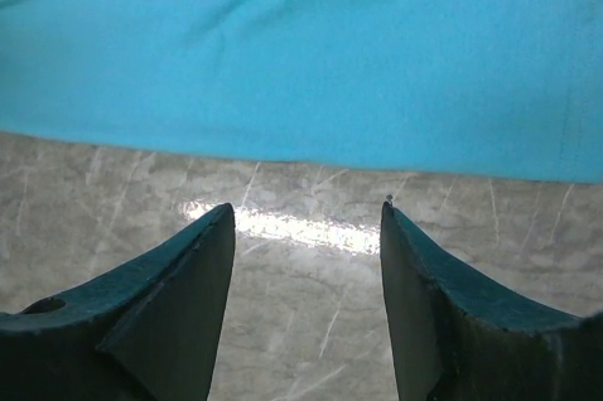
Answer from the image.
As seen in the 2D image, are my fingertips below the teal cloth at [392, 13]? Yes.
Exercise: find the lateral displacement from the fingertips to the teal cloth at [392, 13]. Right 3.8cm.
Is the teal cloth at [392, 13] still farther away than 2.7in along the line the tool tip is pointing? Yes.
